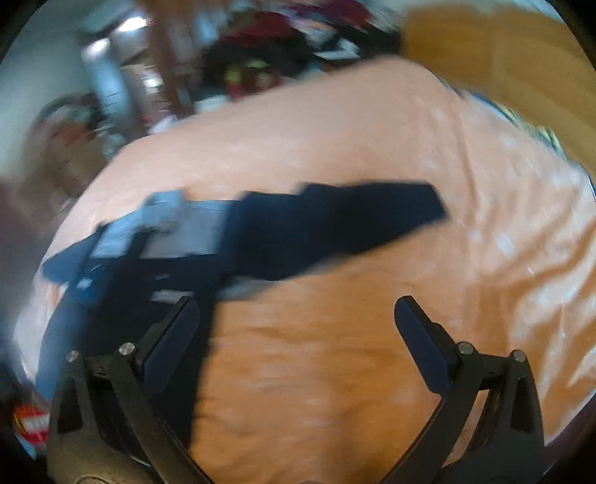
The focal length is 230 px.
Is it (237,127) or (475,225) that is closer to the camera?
(475,225)

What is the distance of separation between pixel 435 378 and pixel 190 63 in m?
2.24

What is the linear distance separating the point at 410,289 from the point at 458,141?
31.8 centimetres

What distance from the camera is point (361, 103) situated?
23.91 inches

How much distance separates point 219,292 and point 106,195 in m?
0.86

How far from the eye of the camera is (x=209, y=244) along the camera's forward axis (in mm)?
450

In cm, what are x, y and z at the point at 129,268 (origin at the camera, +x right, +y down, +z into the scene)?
(-40.2, 6.6, 45.0)

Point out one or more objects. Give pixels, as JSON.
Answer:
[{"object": "orange bedspread", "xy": [373, 354]}]

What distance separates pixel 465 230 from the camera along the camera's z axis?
0.28m

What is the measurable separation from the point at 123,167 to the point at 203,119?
19.49 inches

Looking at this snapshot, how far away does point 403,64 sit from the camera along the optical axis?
0.64m

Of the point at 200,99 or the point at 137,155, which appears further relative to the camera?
the point at 200,99

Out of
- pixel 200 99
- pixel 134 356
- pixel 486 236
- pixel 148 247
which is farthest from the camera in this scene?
pixel 200 99

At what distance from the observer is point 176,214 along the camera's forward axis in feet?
1.78

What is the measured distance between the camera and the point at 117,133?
1.62 meters

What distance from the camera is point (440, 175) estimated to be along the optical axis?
35.0cm

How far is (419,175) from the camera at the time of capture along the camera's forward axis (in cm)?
38.3

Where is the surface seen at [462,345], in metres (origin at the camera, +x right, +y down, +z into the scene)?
(0.065, 0.041, 0.066)
